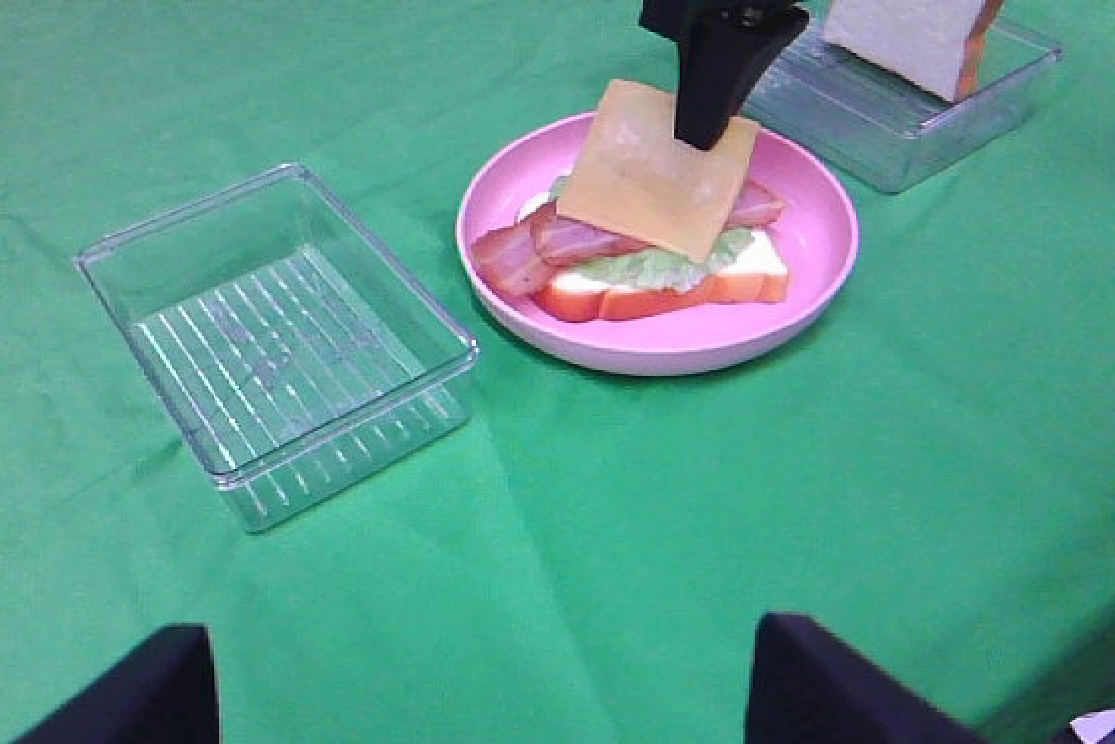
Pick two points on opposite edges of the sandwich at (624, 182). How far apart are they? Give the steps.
Real size ≈ 12.5 cm
Endpoints: (619, 81), (632, 316)
Size in the image = √((632 - 619)² + (316 - 81)²) = 235 px
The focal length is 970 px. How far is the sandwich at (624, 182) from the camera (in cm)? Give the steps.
Distance from the camera = focal length · real size / size in the image = 970 · 12.5 / 235 = 51.6 cm
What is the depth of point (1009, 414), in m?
0.462
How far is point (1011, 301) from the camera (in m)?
0.510
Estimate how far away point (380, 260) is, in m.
0.492
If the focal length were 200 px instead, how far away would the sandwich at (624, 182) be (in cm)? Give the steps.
Distance from the camera = focal length · real size / size in the image = 200 · 12.5 / 235 = 10.6 cm
